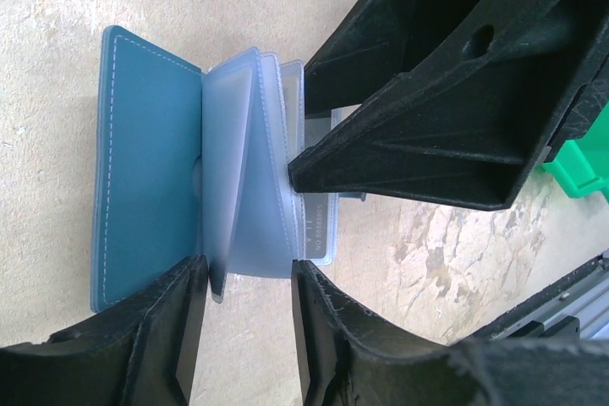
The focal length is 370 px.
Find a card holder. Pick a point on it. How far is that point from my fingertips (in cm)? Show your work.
Where the fingertips would meet: at (248, 265), depth ≈ 14.8 cm
Card holder: at (200, 133), depth ≈ 15.8 cm
Forward = object depth - fingertip depth = 15.8 - 14.8 = 1.0 cm
Right of the fingertips ≈ -2.1 cm
Down from the fingertips ≈ -5.5 cm
Distance = √(forward² + right² + down²) = √(1.0² + (-2.1)² + (-5.5)²) = 6.0 cm
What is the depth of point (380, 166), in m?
0.139
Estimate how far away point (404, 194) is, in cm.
14.2
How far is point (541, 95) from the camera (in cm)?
10.7
